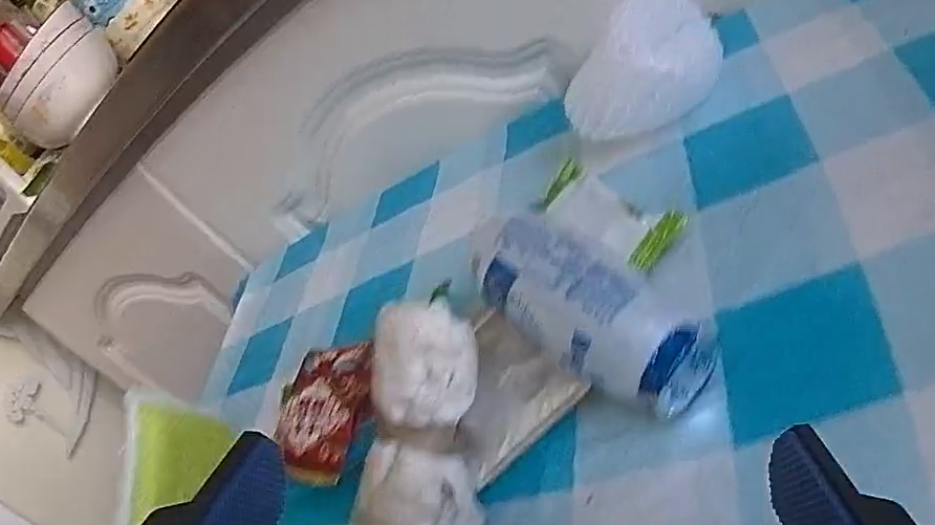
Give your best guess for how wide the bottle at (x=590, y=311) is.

About 3.7 centimetres.

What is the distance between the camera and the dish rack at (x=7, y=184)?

About 48.9 centimetres.

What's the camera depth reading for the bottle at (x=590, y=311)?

About 20.4 centimetres.

